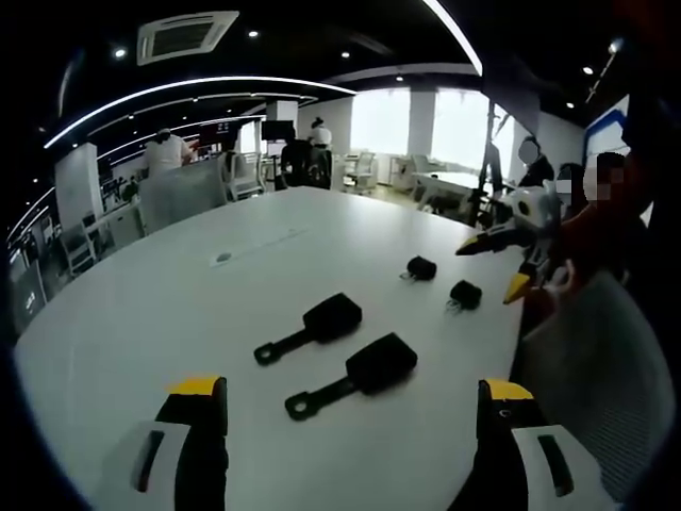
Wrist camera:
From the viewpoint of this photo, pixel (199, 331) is 29 centimeters away.
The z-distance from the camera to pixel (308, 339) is 29 centimeters.
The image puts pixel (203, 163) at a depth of 84 centimeters.
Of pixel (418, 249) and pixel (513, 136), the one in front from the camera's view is pixel (418, 249).
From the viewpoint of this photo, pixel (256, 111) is 547 centimeters away.
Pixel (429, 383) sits 24 centimeters from the camera.
